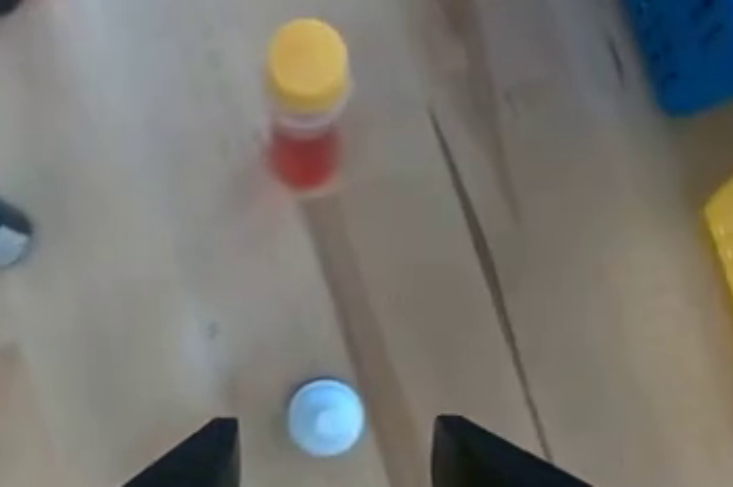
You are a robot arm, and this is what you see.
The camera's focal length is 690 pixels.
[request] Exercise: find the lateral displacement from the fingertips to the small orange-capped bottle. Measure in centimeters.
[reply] left by 0.7
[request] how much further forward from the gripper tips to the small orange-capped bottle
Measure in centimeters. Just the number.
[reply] 4.9
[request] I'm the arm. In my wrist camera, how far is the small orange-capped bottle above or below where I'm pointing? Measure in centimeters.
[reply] up by 6.0
